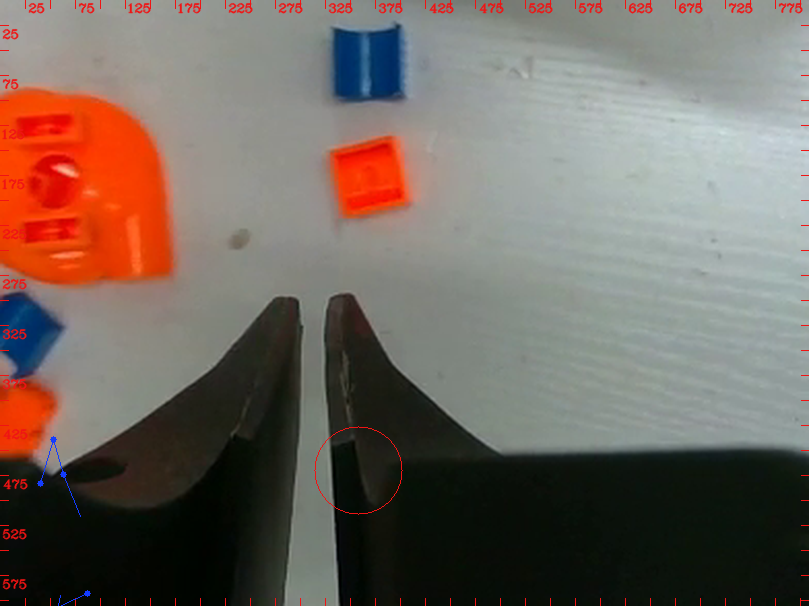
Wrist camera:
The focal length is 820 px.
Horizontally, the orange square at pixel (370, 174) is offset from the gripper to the right.
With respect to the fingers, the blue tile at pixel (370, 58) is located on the right.
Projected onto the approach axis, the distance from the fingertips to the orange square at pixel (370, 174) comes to 46 mm.
